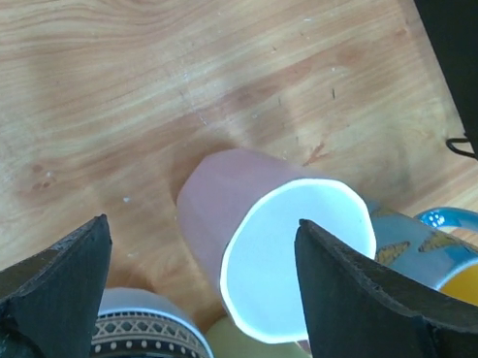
Prompt: For an observer opposite the camera and looking at it, does the handle at pixel x=439, y=216 appear to the left of the pink mug at pixel x=248, y=194?
Response: yes

Prompt: In which direction, rightward or leftward from the camera, would a sideways sweep of the handle at pixel x=439, y=216 bring it into contact with the pink mug at pixel x=248, y=194?
Response: leftward

